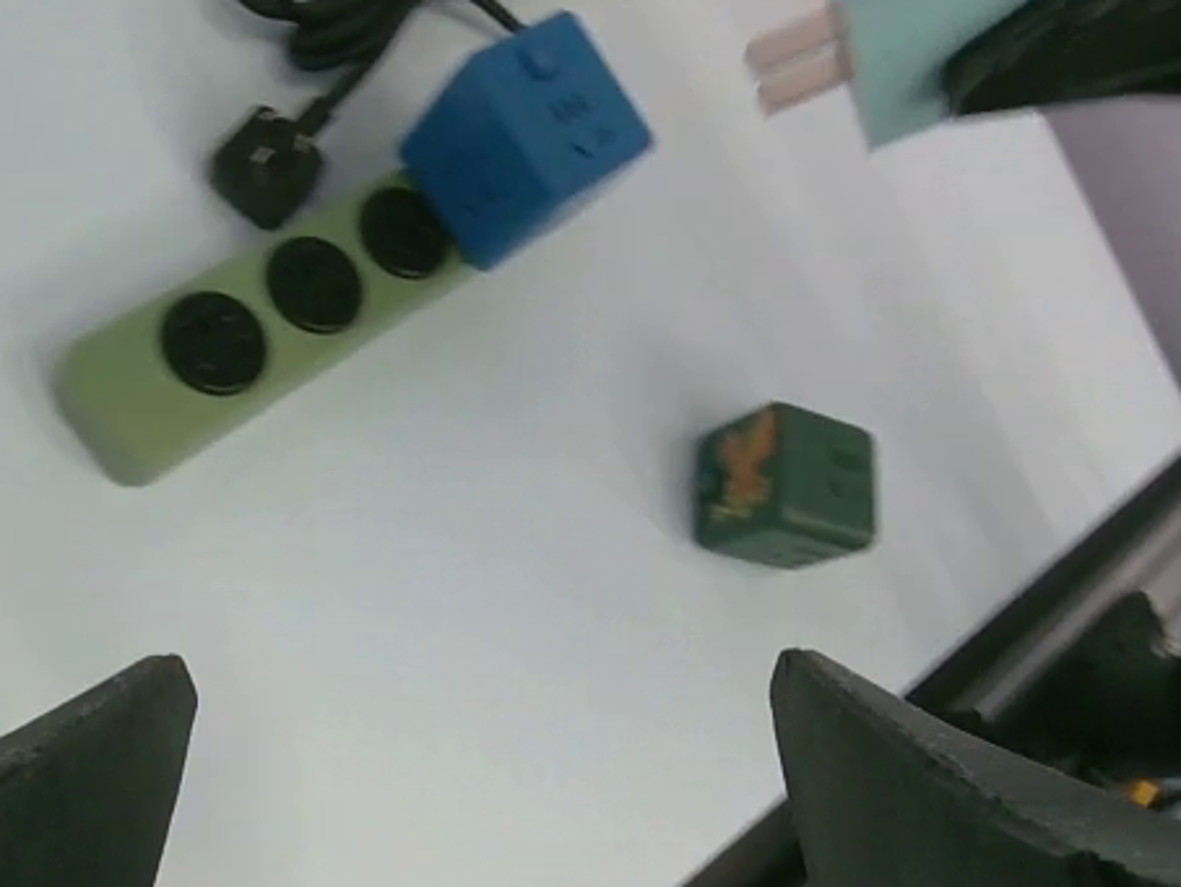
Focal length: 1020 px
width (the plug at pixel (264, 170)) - 1.5 inches
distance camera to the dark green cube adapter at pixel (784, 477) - 16.4 inches
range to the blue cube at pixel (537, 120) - 13.7 inches
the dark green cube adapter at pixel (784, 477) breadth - 2.9 inches
